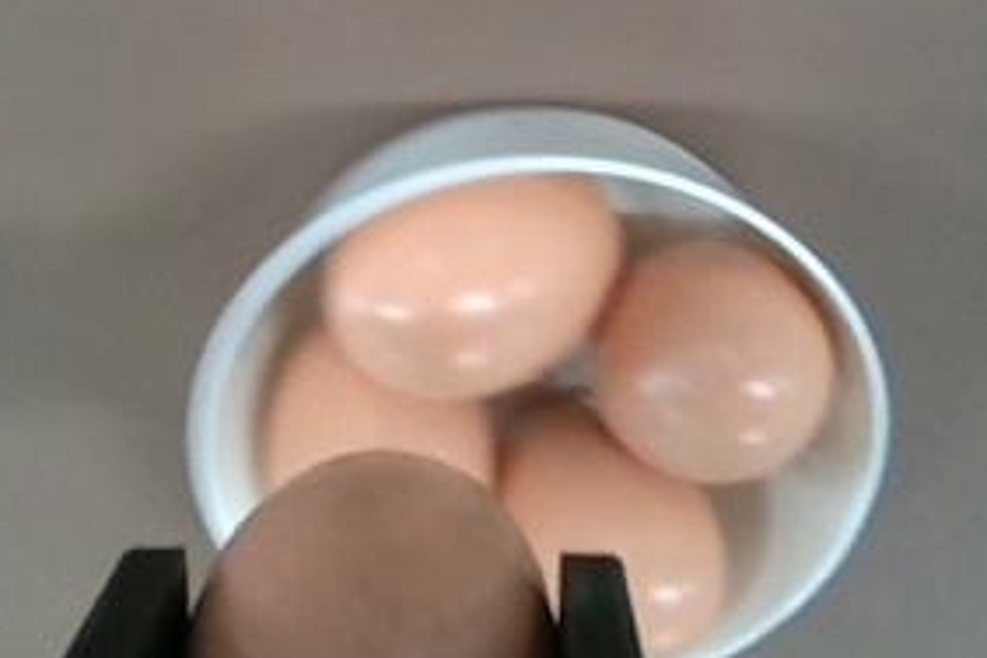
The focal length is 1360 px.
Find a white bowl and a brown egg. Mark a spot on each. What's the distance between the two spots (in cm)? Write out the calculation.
White bowl: at (789, 523), depth ≈ 25.5 cm
Brown egg: at (579, 495), depth ≈ 25.1 cm
Offset across the image ≈ 4.1 cm
Depth offset = 25.5 − 25.1 = 0.4 cm
Total distance = √(offset across the image² + depth offset²) = √(4.1² + 0.4²) = 4.1 cm
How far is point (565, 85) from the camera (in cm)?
25.4
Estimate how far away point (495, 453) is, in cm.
26.1
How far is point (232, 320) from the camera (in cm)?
23.3
